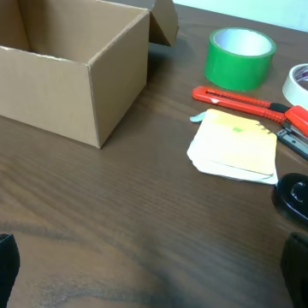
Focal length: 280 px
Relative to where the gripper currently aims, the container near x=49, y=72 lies 8.7 centimetres left and 3.5 centimetres up.
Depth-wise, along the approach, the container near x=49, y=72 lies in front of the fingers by 17.7 centimetres.
